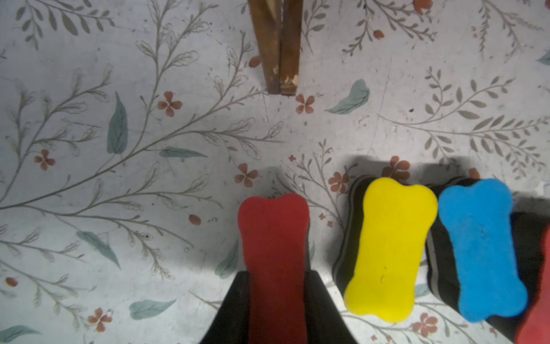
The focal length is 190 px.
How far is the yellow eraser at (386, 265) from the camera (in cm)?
9.6
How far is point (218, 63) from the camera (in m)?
0.117
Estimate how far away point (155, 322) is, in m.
0.127
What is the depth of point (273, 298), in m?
0.090
